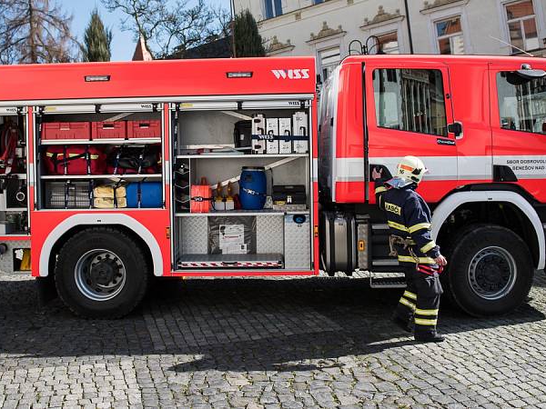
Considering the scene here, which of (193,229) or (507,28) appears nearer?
(193,229)

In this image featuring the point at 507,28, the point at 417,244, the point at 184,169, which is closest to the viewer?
the point at 417,244

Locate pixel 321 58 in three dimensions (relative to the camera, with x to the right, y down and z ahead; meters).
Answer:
(2.19, -6.59, 27.62)

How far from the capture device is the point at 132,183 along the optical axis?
22.3 feet

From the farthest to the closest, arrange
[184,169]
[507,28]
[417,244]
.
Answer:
[507,28] > [184,169] > [417,244]

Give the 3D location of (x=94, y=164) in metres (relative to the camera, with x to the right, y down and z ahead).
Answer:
(-2.03, -0.46, 6.87)

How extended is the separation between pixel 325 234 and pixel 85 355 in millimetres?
2745

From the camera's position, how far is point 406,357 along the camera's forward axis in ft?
17.6

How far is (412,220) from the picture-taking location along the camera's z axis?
18.9ft

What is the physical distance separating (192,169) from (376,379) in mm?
3399

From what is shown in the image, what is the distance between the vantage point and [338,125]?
21.4 feet

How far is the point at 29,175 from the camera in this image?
21.8 feet

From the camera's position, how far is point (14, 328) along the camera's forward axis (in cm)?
644

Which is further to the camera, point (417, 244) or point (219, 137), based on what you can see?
point (219, 137)

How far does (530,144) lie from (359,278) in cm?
332

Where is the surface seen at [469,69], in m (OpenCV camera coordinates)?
(2.09, -1.44, 6.59)

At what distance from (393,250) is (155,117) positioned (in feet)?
9.79

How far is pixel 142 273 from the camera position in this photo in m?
6.61

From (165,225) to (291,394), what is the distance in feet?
9.00

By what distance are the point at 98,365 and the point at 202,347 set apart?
100cm

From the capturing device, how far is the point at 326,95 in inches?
289

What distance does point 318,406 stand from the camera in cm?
430

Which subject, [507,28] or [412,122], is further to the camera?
[507,28]
